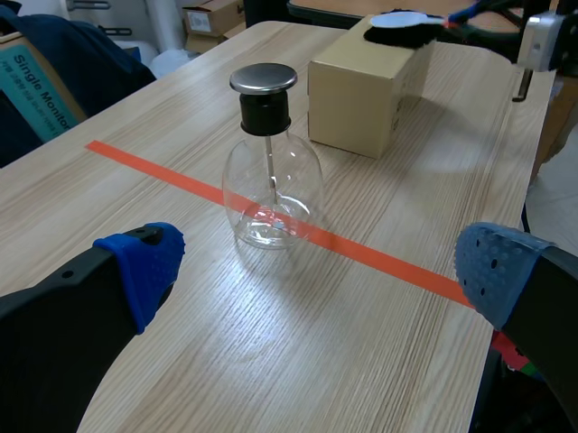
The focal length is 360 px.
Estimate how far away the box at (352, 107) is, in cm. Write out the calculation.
Physical span ≈ 12.5 cm
Edges: (336, 146), (380, 44)
Apparent span = sqrt((380 - 336)^2 + (146 - 44)^2) = 111 px
Distance = focal length * physical span / apparent span = 360 * 12.5 / 111 = 40.5 cm
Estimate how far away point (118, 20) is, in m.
2.362
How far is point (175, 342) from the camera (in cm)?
28.5
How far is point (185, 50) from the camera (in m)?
2.352
